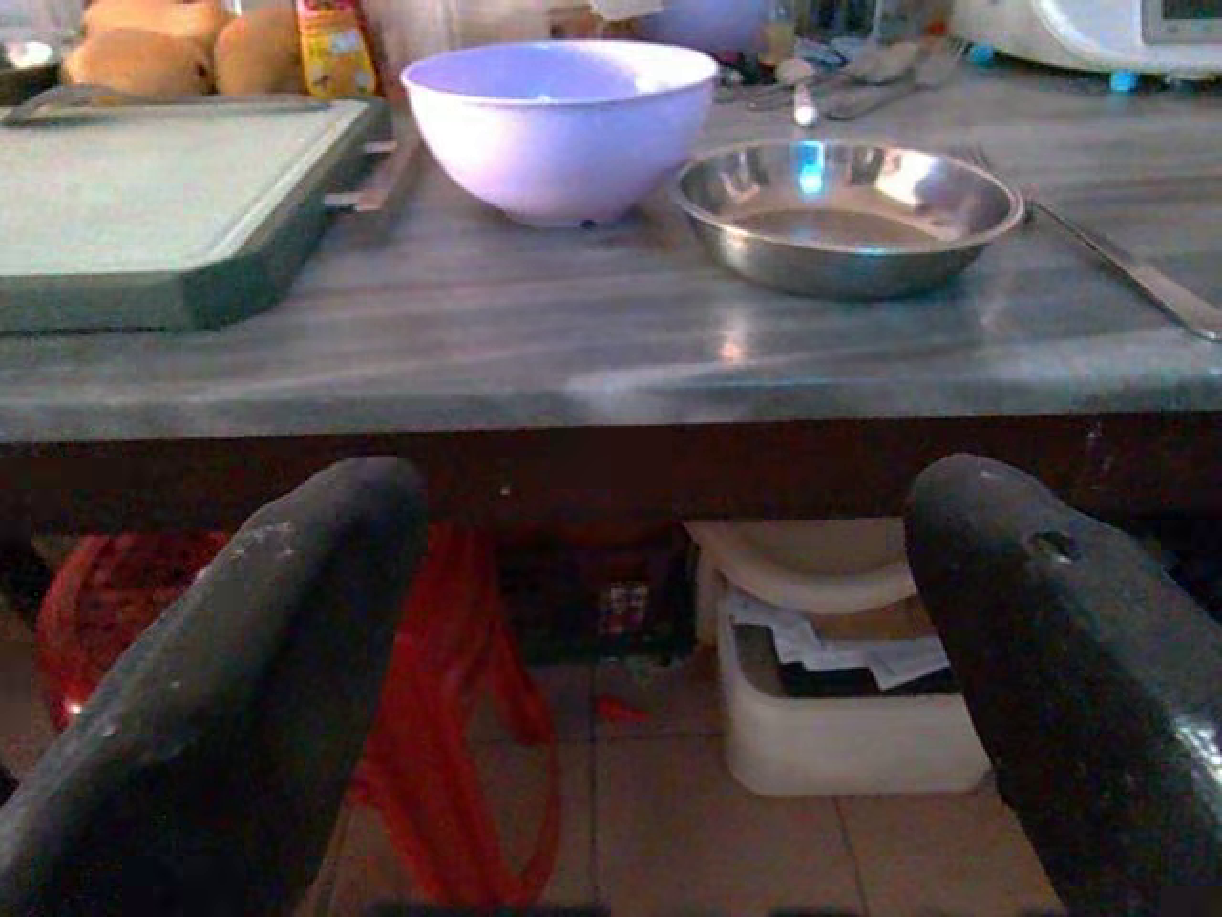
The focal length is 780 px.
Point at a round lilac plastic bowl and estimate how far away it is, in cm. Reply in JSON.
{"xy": [558, 132], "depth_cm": 30.3}
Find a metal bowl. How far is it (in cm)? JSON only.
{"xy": [837, 220], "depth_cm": 35.2}
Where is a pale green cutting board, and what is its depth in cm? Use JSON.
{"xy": [149, 218], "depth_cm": 32.4}
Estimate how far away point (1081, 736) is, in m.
0.067
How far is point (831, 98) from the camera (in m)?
0.571
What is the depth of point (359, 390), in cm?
25.2
